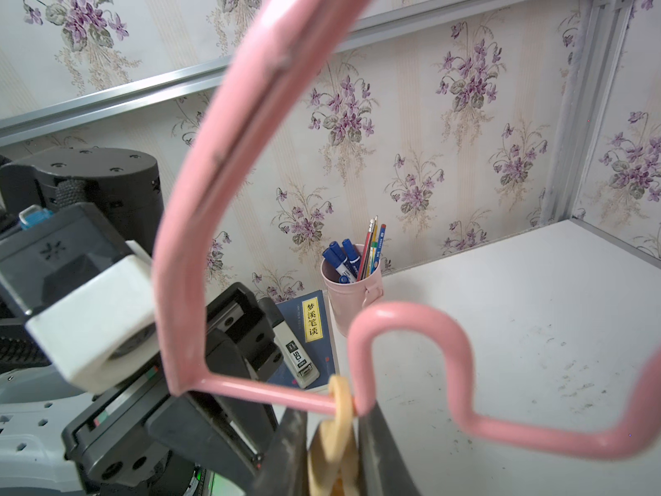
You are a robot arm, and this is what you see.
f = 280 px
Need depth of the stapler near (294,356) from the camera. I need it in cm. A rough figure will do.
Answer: 40
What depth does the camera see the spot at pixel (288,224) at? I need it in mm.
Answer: 558
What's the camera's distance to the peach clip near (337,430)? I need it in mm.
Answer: 80
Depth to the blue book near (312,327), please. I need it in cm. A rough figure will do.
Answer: 49
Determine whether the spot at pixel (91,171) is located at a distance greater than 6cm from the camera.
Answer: yep
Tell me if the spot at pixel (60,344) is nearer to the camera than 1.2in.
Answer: nope
